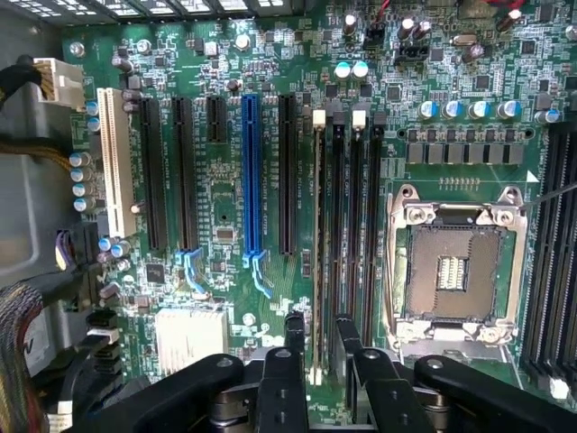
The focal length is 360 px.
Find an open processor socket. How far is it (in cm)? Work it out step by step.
Pixel: (455, 270)
Edge pixels: (451, 347), (457, 202)
Apparent size = √((457 − 451)² + (347 − 202)²) = 145 px
Actual size ≈ 8.5 cm
Depth = focal length × actual size ÷ apparent size = 360 × 8.5 ÷ 145 = 21.1 cm
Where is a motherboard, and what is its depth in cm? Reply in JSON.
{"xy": [216, 194], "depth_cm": 21.4}
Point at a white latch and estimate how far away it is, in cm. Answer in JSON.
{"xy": [318, 117], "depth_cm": 18.2}
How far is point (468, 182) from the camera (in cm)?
19.5
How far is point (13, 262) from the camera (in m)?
0.190
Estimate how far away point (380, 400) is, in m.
0.081
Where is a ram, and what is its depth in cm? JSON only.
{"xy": [318, 253], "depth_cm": 21.1}
